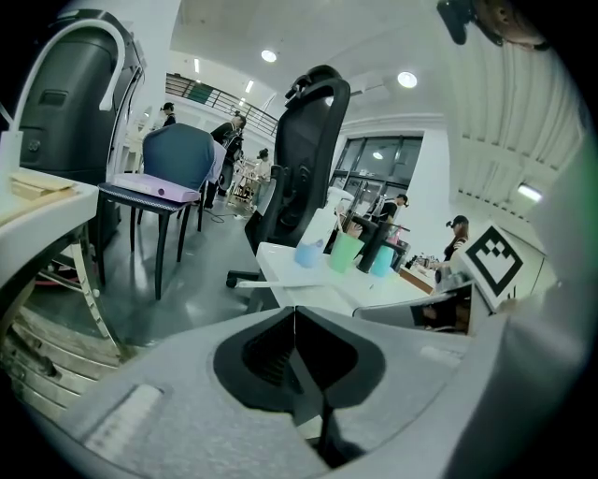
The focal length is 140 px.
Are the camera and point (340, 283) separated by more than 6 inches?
yep
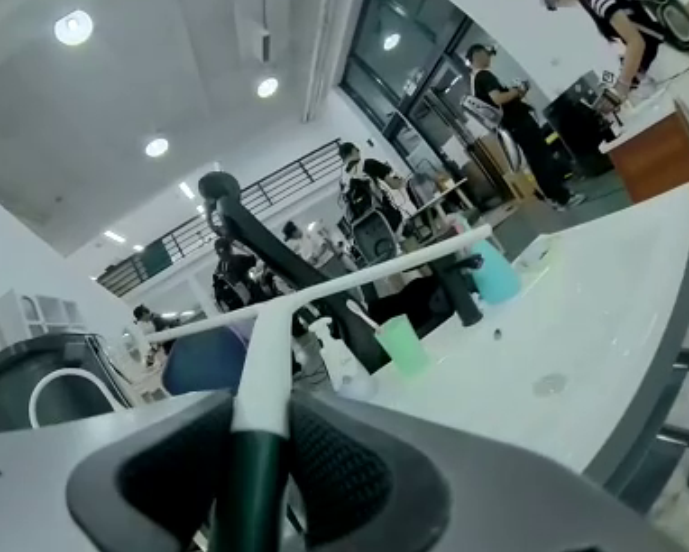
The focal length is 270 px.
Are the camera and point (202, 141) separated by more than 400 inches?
nope
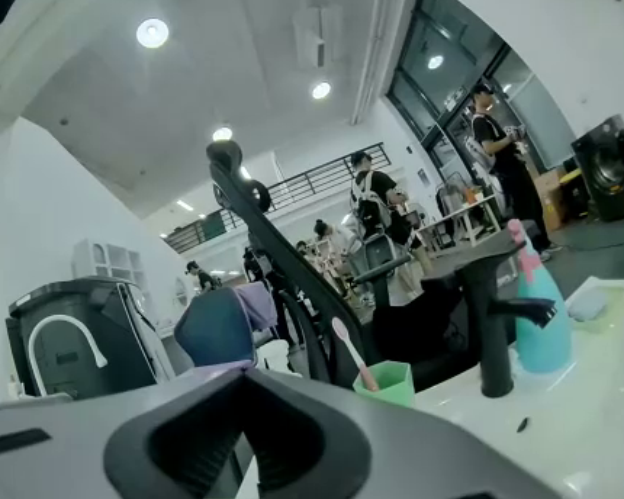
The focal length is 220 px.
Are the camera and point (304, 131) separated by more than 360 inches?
nope
